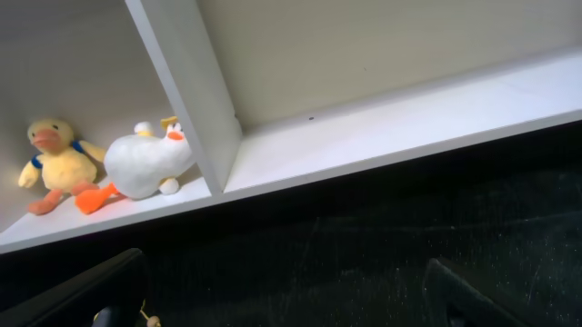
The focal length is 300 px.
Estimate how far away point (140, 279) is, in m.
0.09
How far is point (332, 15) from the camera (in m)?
0.43
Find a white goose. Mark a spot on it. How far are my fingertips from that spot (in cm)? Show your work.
Where the fingertips would meet: at (290, 257), depth: about 9.9 cm
White goose: at (145, 163), depth: about 33.0 cm
Forward = object depth - fingertip depth = 33.0 - 9.9 = 23.1 cm
Right of the fingertips: about -16.1 cm
Down from the fingertips: about -3.4 cm
Total distance = sqrt(forward^2 + right^2 + down^2) = sqrt(23.1^2 + (-16.1)^2 + (-3.4)^2) = 28.4 cm
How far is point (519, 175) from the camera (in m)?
0.35
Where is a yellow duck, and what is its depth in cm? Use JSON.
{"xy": [55, 155], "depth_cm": 41.1}
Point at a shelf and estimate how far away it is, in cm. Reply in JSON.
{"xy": [410, 127], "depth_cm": 34.4}
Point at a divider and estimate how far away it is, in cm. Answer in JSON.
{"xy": [185, 91], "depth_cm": 29.2}
